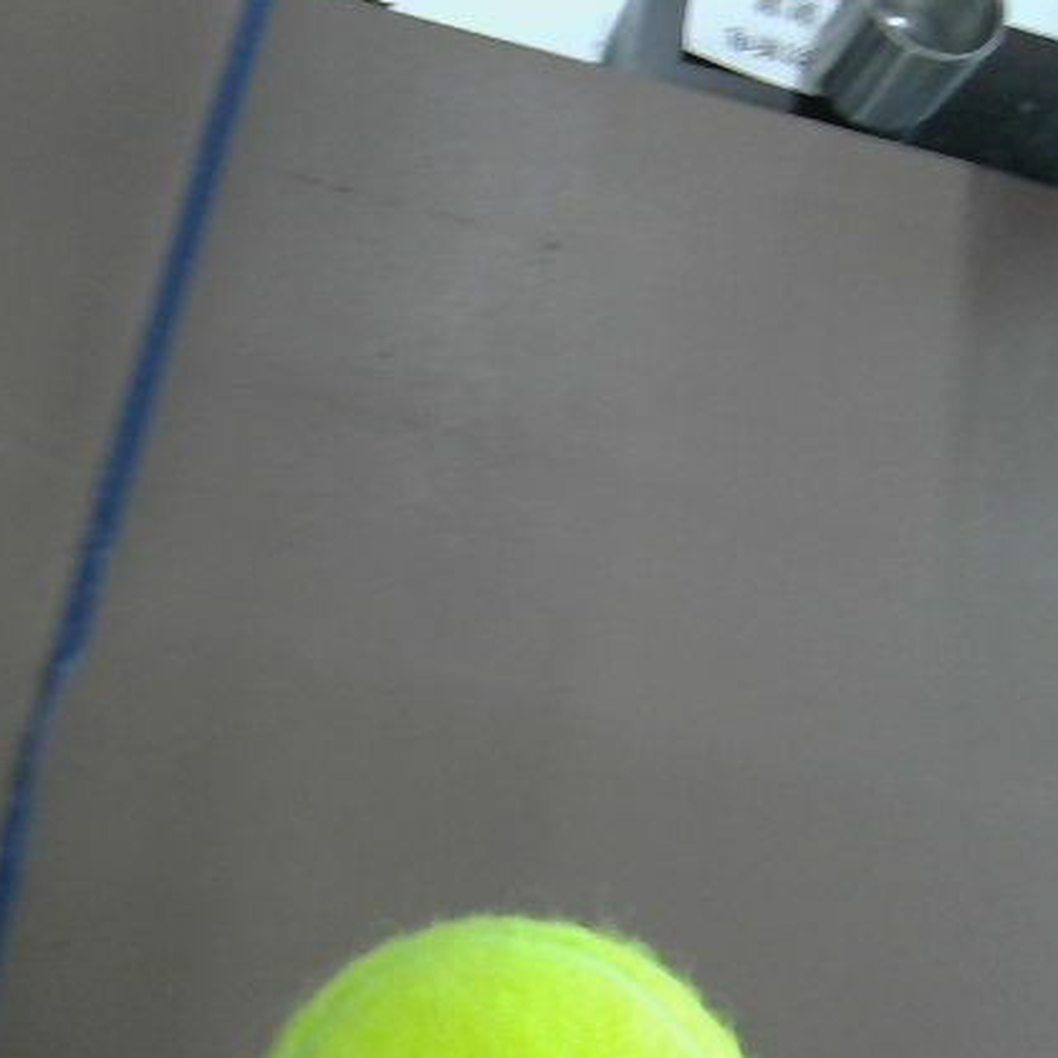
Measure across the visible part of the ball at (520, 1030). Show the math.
Physical span ≈ 6.4 cm
Edge pixels: (284, 1030), (725, 1030)
Span in pixels = 725 - 284 = 441 px
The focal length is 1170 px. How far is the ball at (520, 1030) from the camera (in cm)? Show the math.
Distance from the camera = focal length × physical span / span in pixels = 1170 × 6.4 / 441 = 17.0 cm
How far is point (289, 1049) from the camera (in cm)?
16.8
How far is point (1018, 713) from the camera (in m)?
0.393
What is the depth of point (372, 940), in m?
0.354
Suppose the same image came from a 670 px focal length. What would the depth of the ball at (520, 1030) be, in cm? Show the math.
Distance from the camera = focal length × physical span / span in pixels = 670 × 6.4 / 441 = 9.7 cm
